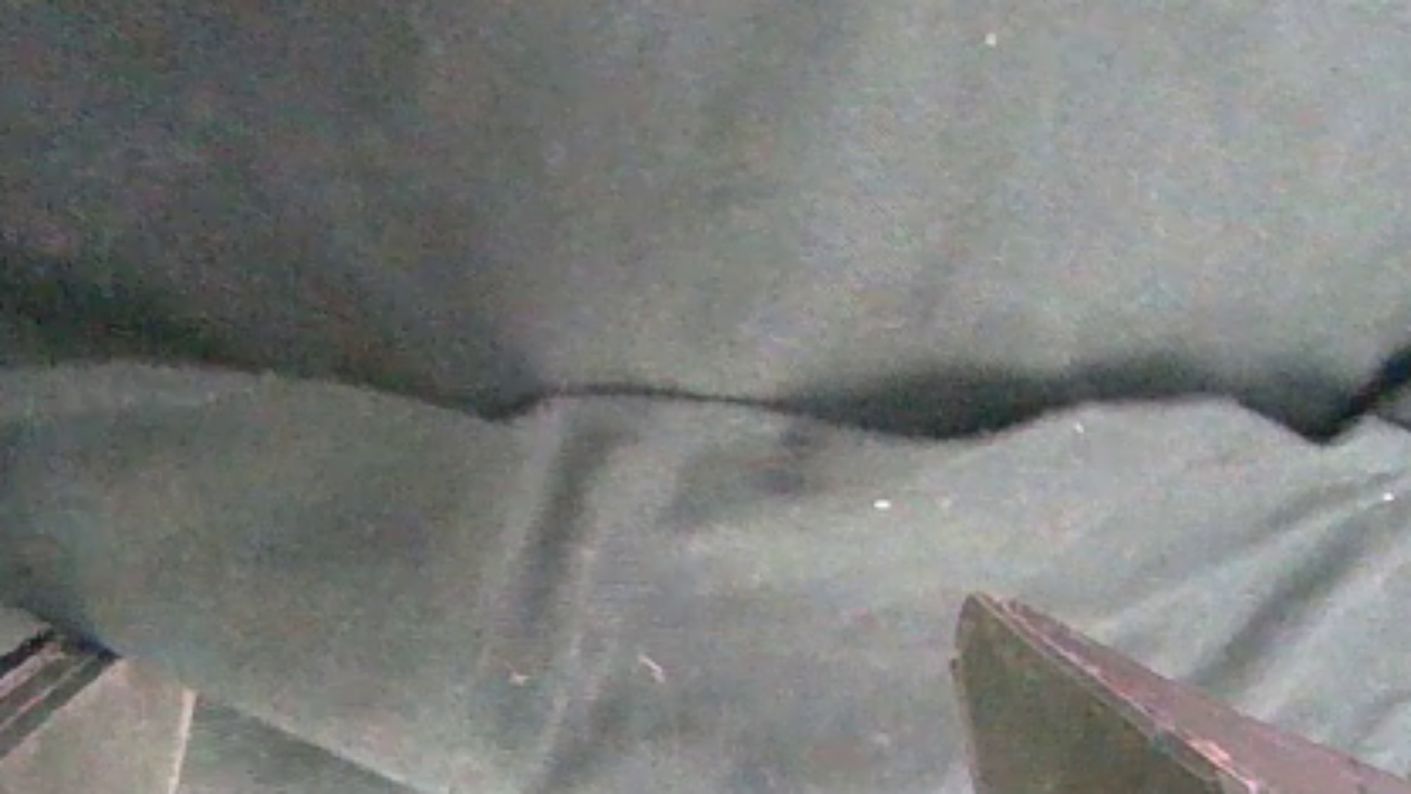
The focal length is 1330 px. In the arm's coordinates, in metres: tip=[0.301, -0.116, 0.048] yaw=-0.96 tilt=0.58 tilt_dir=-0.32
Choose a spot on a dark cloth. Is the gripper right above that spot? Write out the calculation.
Dark cloth: at (457, 194)
Going straight down, the gripper lands at: (470, 495)
Gap right in the image ≈ 0.003 m
Gap up in the image ≈ 0.039 m
Image right, in the arm's axes = (cos(yaw), sin(yaw)) = (cos(-0.96), sin(-0.96)) = (0.574, -0.819)
Image up, in the arm's axes = (-sin(yaw), cos(yaw)) = (0.819, 0.574)
Move = gap right × image right + gap up × image up = 0.003 × (0.574, -0.819) + 0.039 × (0.819, 0.574) = (0.034, 0.020) m
New position = tip + move = (0.301, -0.116) + (0.034, 0.020) = (0.335, -0.096) m
Length of the move = √(0.034² + 0.020²) = 0.039 m
Lined up (within 0.02 m)? 0.039 ≥ 0.02, so no
